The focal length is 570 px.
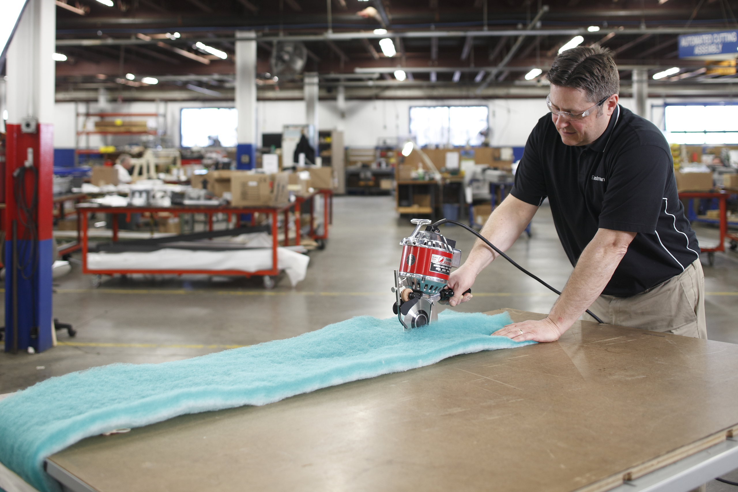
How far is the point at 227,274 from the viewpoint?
198 inches

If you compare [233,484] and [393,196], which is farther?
[393,196]

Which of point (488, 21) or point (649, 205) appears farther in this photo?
point (488, 21)

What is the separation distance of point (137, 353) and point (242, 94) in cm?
731

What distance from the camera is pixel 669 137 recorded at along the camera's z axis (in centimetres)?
1616

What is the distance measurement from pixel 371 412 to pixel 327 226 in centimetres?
689

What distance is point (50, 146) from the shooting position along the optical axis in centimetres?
339

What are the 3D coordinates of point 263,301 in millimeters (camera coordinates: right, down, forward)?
(-860, 454, 4668)

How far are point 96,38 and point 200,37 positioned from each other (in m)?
2.63

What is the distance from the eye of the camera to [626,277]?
5.24 ft

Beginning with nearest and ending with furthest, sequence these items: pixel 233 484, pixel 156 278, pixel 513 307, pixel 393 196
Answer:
1. pixel 233 484
2. pixel 513 307
3. pixel 156 278
4. pixel 393 196

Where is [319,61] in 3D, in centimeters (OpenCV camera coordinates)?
(-124, -462, 1430)

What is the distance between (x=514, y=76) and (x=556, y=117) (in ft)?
54.3

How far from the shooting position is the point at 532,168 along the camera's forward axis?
5.74ft

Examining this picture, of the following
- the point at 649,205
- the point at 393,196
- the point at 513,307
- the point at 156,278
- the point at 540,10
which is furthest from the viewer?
the point at 393,196

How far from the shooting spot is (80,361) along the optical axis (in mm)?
3217

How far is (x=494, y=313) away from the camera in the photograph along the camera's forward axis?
72.2 inches

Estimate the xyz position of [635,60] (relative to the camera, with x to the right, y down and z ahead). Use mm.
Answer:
(6271, -4373, 13469)

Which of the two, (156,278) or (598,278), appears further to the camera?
(156,278)

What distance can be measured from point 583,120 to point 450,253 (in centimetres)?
47

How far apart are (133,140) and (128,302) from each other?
14765mm

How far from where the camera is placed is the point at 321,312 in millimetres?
4336

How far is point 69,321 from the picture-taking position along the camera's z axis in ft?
13.2
